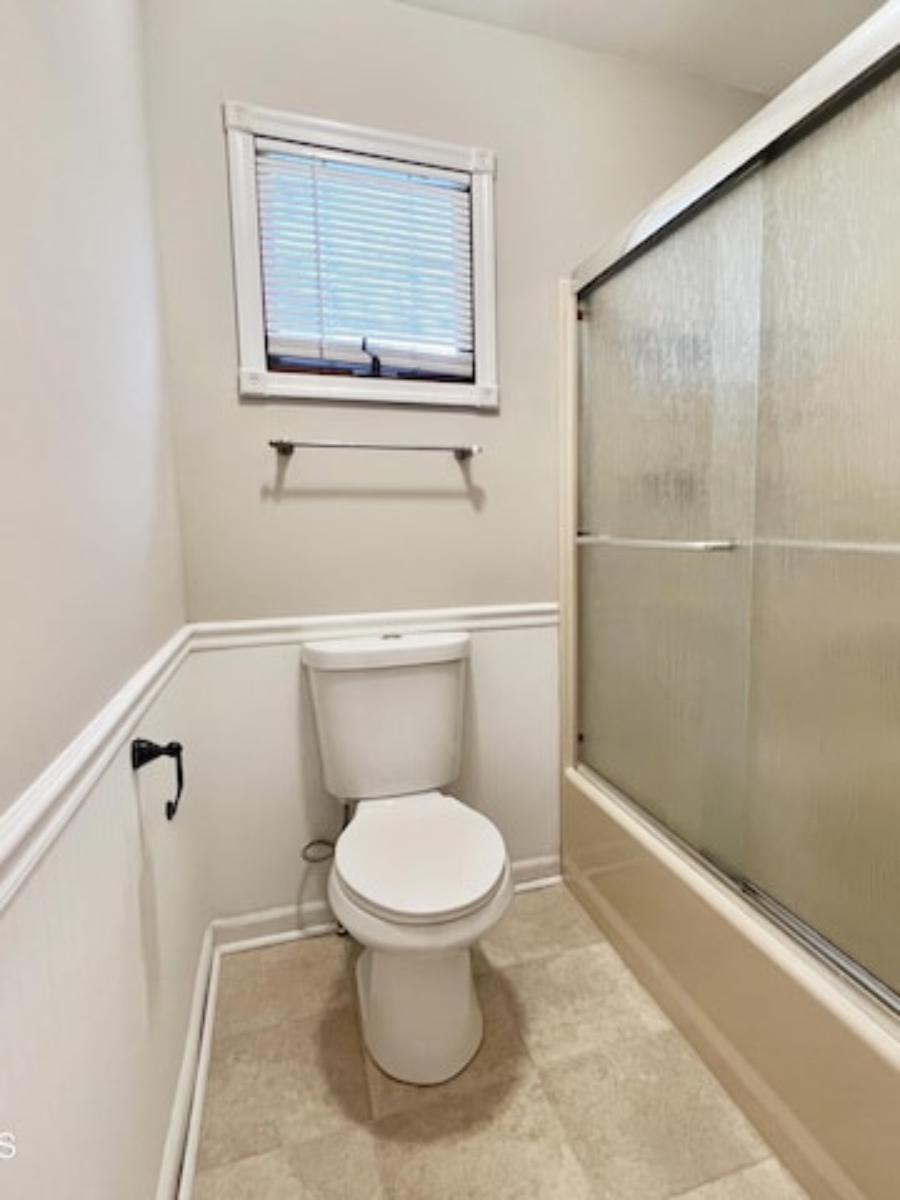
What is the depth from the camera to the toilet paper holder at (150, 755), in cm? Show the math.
Edge pixels: (168, 742), (168, 821)
True span parallel to the image plane: about 11.8 cm
Span in pixels = 821 - 742 = 79 px
Focal length: about 680 px
Distance = focal length * true span / span in pixels = 680 * 11.8 / 79 = 101.6 cm
